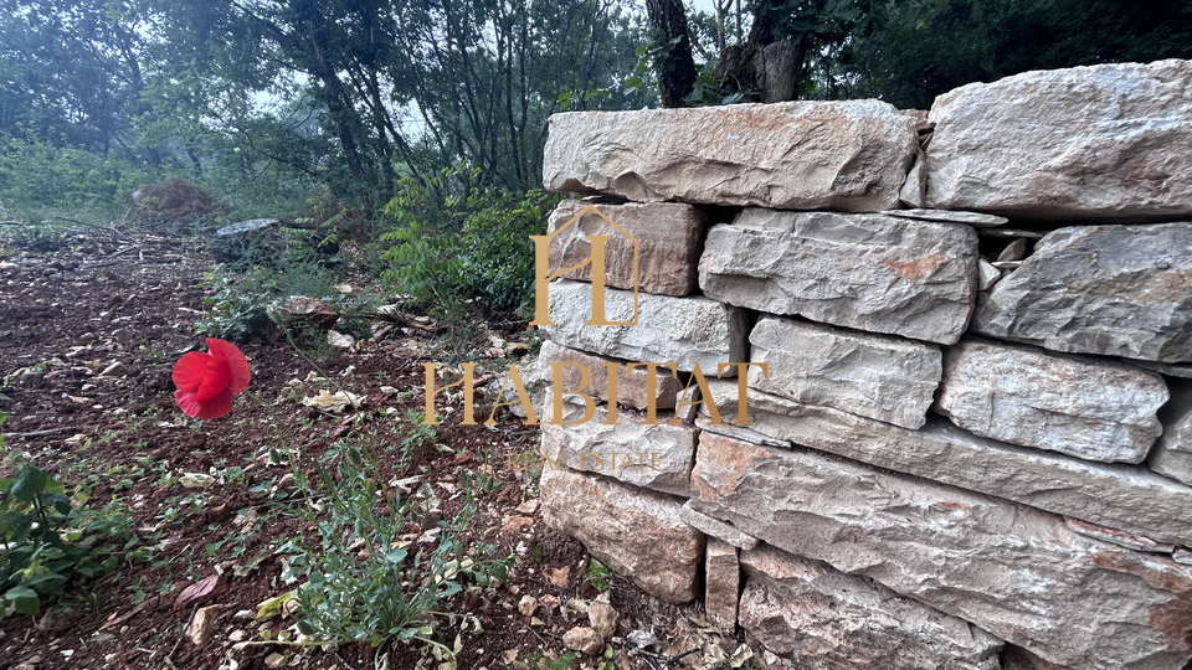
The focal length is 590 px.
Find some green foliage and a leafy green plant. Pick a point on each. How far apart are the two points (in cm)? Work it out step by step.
Green foliage: at (373, 558), depth ≈ 87.7 cm
Leafy green plant: at (256, 298), depth ≈ 199.9 cm
Difference in the image plane ≈ 93.4 cm
Depth difference = 199.9 - 87.7 = 112.2 cm
Straight-line distance = sqrt(difference in the image plane^2 + depth difference^2) = sqrt(93.4^2 + 112.2^2) = 146.0 cm
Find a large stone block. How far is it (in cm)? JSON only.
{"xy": [736, 153], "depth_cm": 81.7}
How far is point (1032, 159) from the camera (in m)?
0.68
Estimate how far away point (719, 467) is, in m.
0.94
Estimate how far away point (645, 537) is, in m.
1.04
